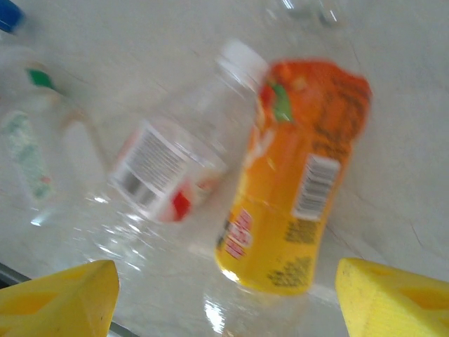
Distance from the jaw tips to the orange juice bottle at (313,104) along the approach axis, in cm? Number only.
6.6
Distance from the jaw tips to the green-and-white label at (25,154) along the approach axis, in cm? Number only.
13.1
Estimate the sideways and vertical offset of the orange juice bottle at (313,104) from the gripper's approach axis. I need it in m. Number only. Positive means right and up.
(+0.043, +0.042)
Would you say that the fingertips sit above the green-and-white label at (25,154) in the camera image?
no
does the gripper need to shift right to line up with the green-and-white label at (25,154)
no
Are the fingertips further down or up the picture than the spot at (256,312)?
up
